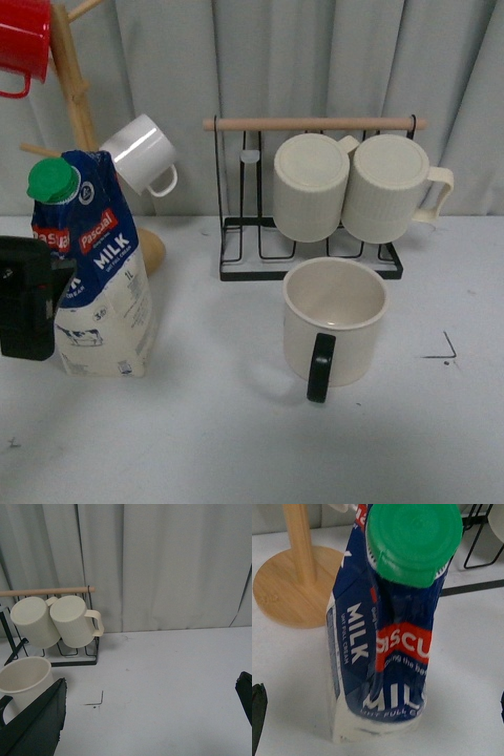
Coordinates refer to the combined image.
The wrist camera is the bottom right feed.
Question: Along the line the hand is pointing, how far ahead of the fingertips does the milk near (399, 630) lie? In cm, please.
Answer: 1.7

